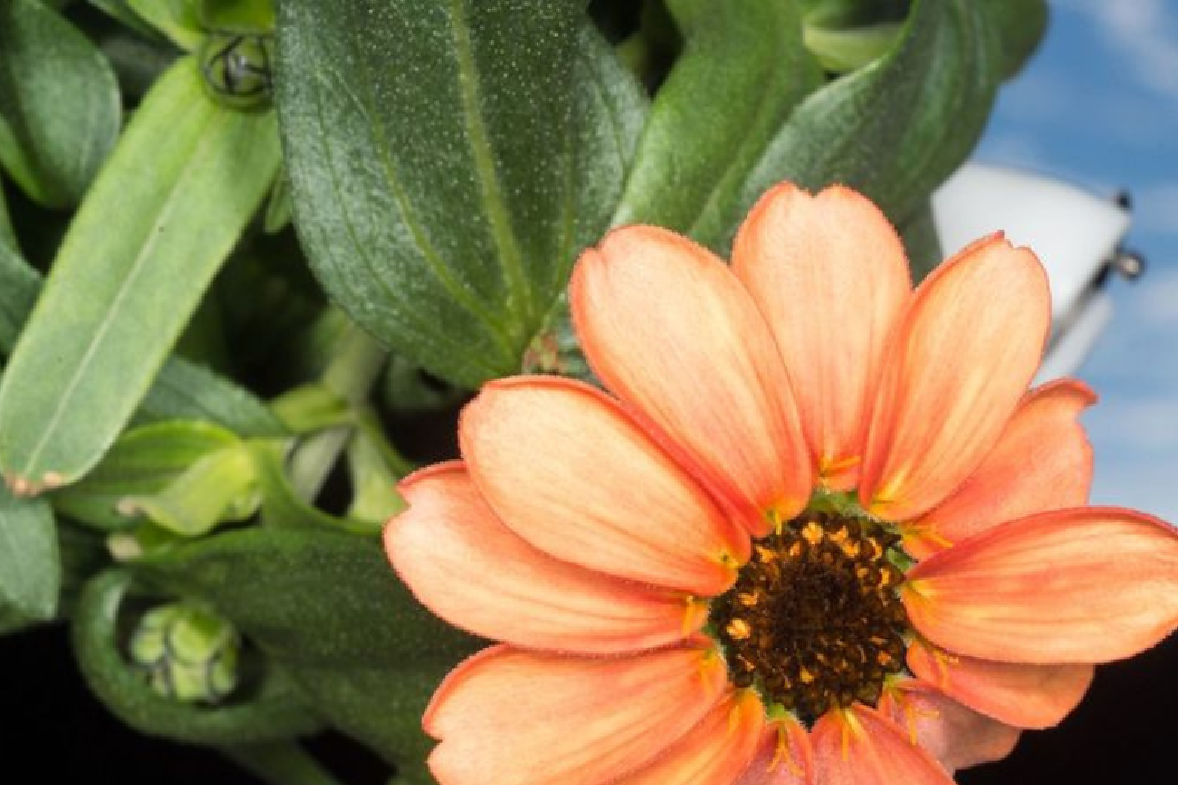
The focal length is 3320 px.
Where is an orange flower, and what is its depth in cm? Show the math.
Position in the image: (778, 556)
Edge pixels: (430, 733), (1092, 397)
Span in pixels = √((1092 − 430)² + (733 − 397)²) = 742 px
Actual span ≈ 5.7 cm
Distance = focal length × actual span ÷ span in pixels = 3320 × 5.7 ÷ 742 = 25.5 cm
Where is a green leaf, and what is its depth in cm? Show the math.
Position in the image: (130, 277)
Edge pixels: (15, 486), (220, 109)
Span in pixels = √((220 − 15)² + (486 − 109)²) = 429 px
Actual span ≈ 3.8 cm
Distance = focal length × actual span ÷ span in pixels = 3320 × 3.8 ÷ 429 = 29.4 cm
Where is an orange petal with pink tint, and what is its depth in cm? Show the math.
Position in the image: (695, 367)
Edge pixels: (607, 235), (793, 513)
Span in pixels = √((793 − 607)² + (513 − 235)²) = 334 px
Actual span ≈ 2.5 cm
Distance = focal length × actual span ÷ span in pixels = 3320 × 2.5 ÷ 334 = 24.9 cm
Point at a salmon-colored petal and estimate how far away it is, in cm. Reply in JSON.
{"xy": [1061, 588], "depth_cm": 25.2}
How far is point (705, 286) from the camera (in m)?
0.249
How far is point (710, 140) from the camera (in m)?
0.299
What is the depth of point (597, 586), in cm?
25.2
